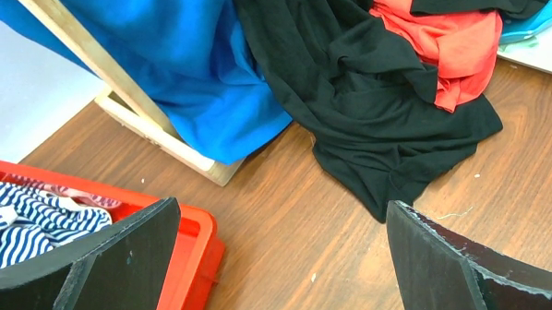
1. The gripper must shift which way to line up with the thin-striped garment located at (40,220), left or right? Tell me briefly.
The answer is left.
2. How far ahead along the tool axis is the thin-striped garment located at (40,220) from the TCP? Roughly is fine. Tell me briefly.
Around 150mm to go.
